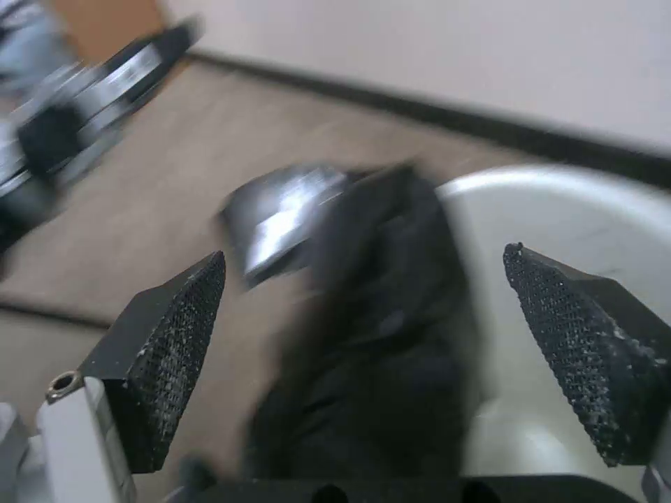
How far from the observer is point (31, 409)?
0.638 metres
